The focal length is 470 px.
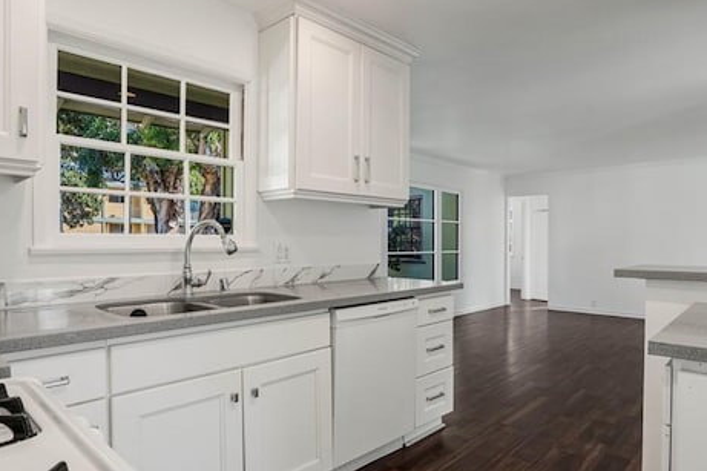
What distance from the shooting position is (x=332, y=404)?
2.19 m

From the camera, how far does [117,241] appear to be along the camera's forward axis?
217 cm

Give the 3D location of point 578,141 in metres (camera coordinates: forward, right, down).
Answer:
(5.30, 2.61, -1.08)

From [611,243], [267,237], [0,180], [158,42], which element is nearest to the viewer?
[0,180]

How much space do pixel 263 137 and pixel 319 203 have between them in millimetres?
548

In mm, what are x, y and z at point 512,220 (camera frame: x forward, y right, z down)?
(9841, 3411, -329)

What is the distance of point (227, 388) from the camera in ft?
5.93

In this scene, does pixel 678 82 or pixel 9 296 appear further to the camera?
pixel 678 82

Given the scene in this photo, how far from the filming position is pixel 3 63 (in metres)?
1.48

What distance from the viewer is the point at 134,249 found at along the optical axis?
2176 millimetres

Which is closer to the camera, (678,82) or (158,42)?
(158,42)

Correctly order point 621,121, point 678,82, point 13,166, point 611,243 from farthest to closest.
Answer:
point 611,243
point 621,121
point 678,82
point 13,166

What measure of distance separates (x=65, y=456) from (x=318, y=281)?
86.6 inches

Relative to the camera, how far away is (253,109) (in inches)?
102

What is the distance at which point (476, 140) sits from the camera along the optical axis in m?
5.34

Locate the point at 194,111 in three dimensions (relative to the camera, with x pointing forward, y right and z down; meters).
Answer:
(2.48, -0.82, -0.65)

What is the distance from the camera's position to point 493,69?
323 centimetres

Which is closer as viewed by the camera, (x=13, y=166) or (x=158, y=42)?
(x=13, y=166)

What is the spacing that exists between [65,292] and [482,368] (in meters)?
3.38

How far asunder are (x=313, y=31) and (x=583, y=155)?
493 centimetres

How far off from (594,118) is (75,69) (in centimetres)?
417

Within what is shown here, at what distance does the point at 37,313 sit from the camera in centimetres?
175

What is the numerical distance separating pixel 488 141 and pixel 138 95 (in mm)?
4089
